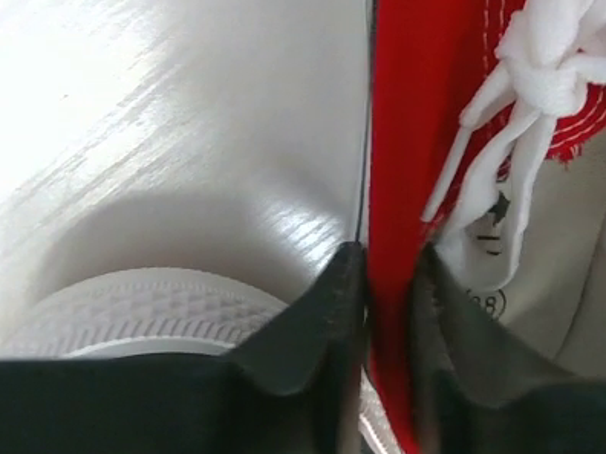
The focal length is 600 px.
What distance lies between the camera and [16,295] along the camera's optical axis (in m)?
0.16

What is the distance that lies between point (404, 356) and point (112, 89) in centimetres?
8.7

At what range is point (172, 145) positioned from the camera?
0.14 meters

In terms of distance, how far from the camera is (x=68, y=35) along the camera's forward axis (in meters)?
0.13

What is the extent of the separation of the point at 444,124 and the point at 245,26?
0.164 feet

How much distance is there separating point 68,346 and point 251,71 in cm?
7.0

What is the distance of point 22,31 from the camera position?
130 millimetres

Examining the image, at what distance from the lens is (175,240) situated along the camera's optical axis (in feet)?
0.51

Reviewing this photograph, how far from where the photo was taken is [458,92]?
0.12m

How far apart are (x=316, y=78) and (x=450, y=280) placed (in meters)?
0.06

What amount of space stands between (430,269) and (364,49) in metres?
0.05

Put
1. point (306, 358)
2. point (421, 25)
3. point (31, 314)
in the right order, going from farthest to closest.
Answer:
point (31, 314)
point (421, 25)
point (306, 358)

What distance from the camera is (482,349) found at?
0.08 meters

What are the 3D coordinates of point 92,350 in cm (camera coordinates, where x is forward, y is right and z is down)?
(12.7, -4.1, 2.4)

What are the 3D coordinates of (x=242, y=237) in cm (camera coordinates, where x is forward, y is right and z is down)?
(15.8, -1.5, 0.3)

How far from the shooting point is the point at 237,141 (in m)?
0.14

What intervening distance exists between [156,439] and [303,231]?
0.413 feet

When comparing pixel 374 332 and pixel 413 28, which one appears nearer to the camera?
pixel 413 28

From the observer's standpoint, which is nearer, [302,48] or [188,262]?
[302,48]

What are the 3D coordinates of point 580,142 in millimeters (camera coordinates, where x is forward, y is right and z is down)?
(119, 58, -18)

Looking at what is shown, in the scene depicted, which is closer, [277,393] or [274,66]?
[277,393]

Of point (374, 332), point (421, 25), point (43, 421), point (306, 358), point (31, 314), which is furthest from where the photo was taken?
point (31, 314)

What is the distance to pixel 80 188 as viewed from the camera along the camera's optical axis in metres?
0.15
